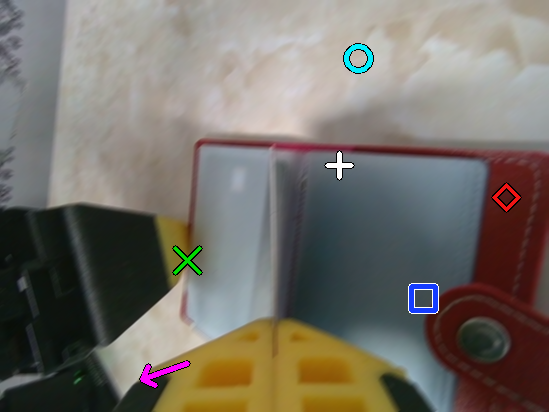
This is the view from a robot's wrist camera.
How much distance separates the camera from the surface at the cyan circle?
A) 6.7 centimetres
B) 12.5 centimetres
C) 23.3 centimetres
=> B)
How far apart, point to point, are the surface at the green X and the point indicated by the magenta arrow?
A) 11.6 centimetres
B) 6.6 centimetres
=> A)
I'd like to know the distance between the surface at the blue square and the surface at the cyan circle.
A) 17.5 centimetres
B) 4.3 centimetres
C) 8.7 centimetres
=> C)
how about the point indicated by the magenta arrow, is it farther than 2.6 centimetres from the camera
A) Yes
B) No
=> A)
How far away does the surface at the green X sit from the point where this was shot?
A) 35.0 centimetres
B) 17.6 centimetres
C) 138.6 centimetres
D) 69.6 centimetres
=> B)
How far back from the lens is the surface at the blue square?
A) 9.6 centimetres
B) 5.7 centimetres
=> A)
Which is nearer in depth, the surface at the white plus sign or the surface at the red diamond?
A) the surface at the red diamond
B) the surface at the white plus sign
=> A)
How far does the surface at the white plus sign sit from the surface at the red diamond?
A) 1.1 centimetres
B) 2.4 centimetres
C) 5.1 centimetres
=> C)
